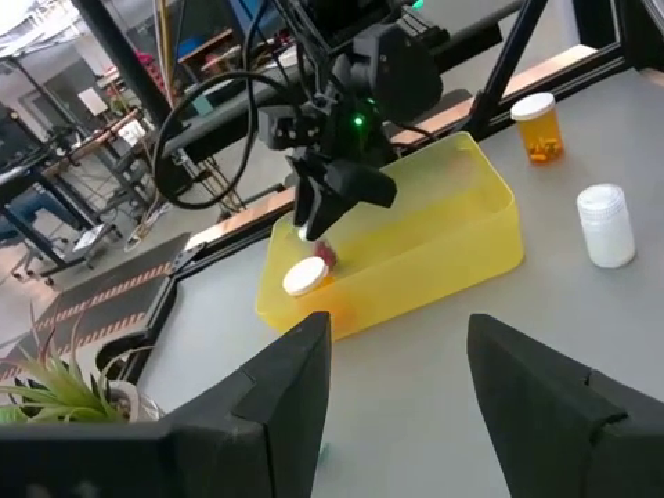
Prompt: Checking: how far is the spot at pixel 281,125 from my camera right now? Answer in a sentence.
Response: The camera depth at the spot at pixel 281,125 is 16.1 inches.

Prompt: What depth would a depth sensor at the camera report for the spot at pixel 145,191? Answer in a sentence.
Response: The picture puts the spot at pixel 145,191 at a depth of 166.8 inches.

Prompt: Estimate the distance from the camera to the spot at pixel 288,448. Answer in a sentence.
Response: The spot at pixel 288,448 is at a depth of 2.7 inches.

